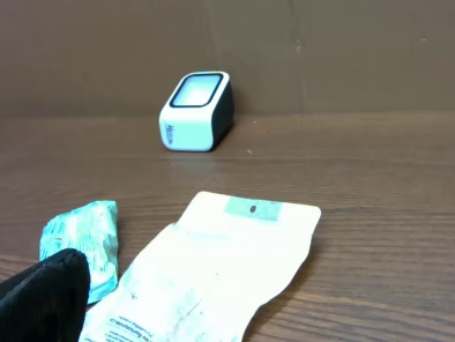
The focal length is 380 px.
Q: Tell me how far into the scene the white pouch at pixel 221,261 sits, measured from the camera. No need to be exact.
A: 327 mm
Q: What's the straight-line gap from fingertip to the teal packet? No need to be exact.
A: 350 mm
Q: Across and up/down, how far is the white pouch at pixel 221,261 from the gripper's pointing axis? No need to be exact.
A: left by 55 mm, then down by 167 mm
